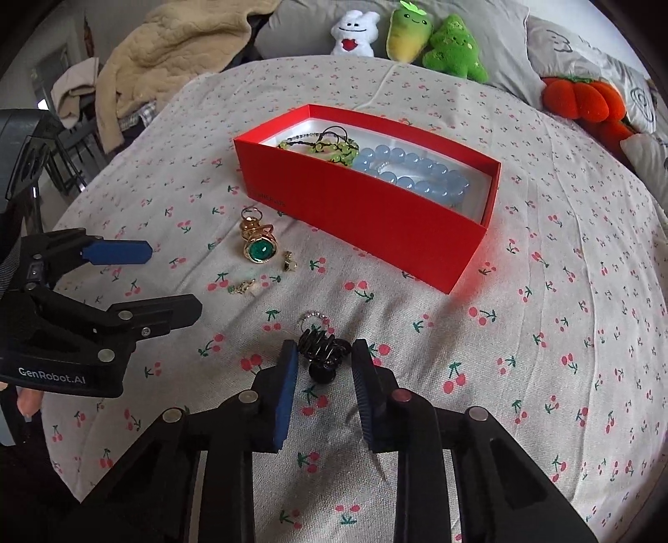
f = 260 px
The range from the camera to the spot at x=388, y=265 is 16.2 centimeters.
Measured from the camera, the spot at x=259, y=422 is 6.9 centimeters away.
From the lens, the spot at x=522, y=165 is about 23.0 centimeters away.
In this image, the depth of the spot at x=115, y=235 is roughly 19.8 centimeters.
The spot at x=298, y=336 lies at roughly 13.9 centimeters from the camera.
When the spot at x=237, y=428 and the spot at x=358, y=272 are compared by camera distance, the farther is the spot at x=358, y=272.
